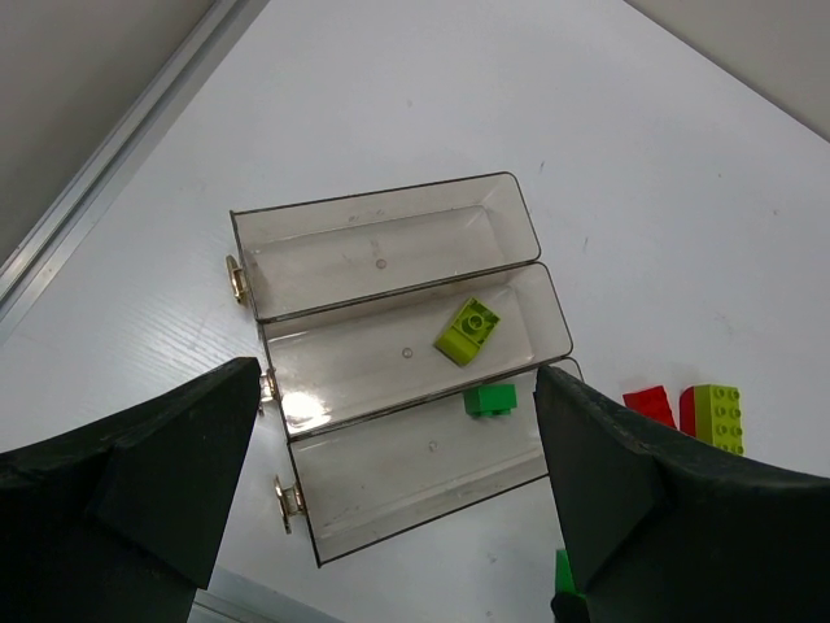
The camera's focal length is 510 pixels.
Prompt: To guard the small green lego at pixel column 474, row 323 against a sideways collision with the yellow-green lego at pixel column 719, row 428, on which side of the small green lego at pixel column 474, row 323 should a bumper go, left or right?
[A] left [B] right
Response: [B]

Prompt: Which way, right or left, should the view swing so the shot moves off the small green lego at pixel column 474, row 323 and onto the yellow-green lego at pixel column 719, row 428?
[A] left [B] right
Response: [B]

